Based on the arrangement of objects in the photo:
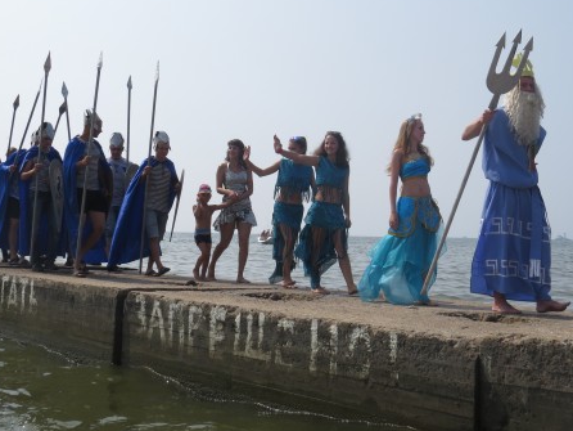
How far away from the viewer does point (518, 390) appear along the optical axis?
347cm

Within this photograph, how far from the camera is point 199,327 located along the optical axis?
5.13 meters

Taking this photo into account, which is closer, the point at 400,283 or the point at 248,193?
the point at 400,283

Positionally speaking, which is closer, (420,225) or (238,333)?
(238,333)

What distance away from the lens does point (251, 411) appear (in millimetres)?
4531

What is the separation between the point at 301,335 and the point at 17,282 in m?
3.79

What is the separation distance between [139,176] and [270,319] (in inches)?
171

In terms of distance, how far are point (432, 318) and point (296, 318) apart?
2.54 ft

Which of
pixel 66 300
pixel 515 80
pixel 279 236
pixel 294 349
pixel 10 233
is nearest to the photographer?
pixel 294 349

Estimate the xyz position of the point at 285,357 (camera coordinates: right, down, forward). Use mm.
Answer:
(-4, 776, 4498)

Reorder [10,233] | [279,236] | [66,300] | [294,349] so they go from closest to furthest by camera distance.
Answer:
1. [294,349]
2. [66,300]
3. [279,236]
4. [10,233]

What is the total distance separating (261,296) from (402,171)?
1458 millimetres

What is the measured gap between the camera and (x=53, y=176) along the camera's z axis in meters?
8.79

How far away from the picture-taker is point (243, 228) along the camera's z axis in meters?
8.51

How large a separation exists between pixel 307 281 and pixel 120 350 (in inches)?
327

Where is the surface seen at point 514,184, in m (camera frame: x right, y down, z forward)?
(1.51, -0.21, 5.40)

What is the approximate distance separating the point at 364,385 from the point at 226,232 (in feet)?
15.7

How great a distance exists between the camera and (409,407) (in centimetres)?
386

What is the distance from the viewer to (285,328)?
452 centimetres

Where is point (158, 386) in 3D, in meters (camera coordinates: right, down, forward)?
(-0.81, 1.08, 5.17)

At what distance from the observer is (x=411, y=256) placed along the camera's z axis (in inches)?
238

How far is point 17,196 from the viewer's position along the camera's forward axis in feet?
31.6
